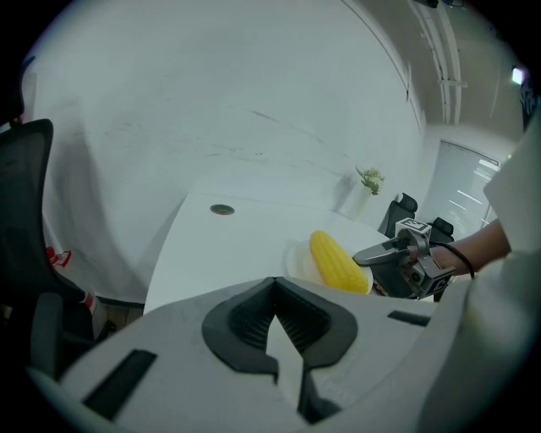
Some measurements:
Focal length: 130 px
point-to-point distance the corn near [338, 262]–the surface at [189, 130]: 20.1 inches
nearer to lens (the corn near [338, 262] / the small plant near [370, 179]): The corn
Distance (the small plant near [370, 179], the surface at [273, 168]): 21.0 inches
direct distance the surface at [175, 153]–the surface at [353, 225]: 32.7 inches
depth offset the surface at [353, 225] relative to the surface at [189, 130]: 11.6 inches
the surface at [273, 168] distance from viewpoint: 19.0 inches
